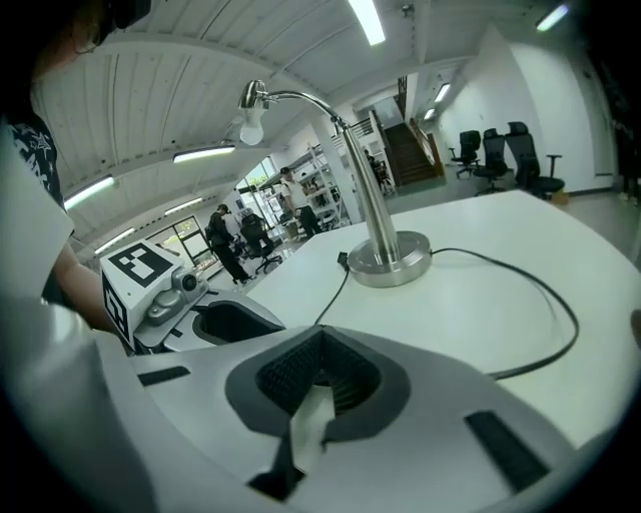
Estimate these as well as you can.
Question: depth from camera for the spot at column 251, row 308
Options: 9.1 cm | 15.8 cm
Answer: 15.8 cm

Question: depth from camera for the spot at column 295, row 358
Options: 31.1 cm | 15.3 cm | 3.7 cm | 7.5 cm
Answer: 7.5 cm

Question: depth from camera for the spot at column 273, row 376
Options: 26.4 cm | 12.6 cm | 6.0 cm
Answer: 6.0 cm

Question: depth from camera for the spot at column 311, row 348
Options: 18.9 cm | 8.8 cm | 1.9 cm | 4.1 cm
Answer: 8.8 cm

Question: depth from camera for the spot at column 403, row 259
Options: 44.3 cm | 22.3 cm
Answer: 22.3 cm

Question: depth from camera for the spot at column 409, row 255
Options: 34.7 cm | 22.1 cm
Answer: 22.1 cm

